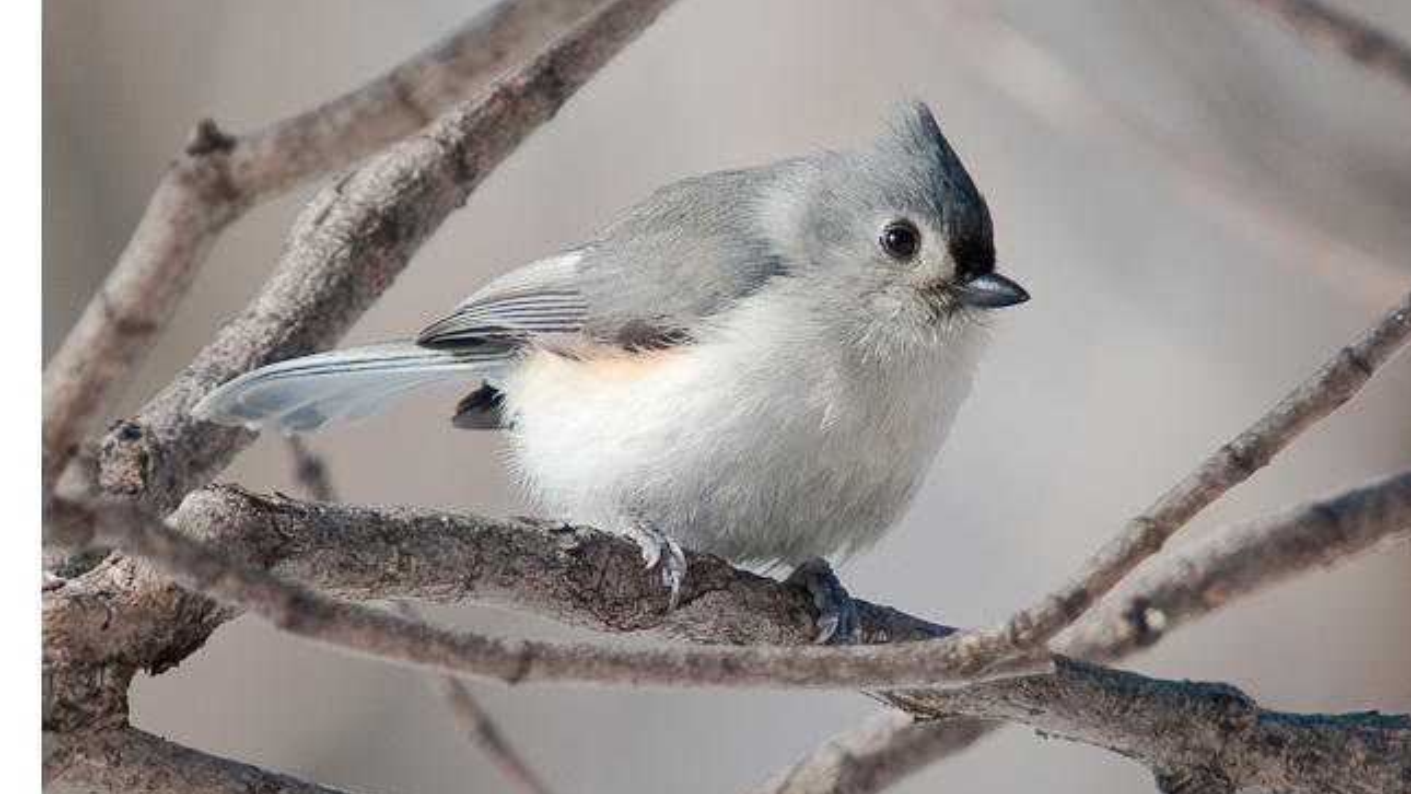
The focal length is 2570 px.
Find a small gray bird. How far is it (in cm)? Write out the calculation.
Location: (716, 359)
Endpoints: (197, 412), (1024, 294)
Size in the image = √((1024 - 197)² + (412 - 294)²) = 835 px
True size ≈ 14.2 cm
Distance = focal length × true size / size in the image = 2570 × 14.2 / 835 = 43.7 cm
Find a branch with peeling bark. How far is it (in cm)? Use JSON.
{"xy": [723, 609], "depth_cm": 40.4}
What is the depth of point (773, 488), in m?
0.425
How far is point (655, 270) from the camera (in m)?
0.444
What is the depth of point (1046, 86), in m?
0.513
